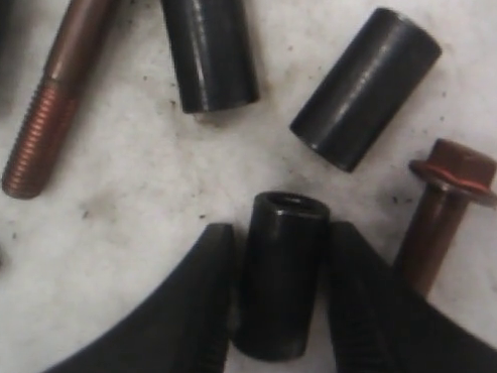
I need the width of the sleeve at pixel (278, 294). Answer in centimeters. 1.7
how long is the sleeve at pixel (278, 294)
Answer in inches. 1.4
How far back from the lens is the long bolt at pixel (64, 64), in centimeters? 10.6
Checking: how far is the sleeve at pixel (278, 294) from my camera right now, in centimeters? 10.7
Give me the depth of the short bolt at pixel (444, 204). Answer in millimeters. 111
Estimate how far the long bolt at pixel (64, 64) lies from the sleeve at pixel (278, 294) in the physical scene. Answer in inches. 2.7
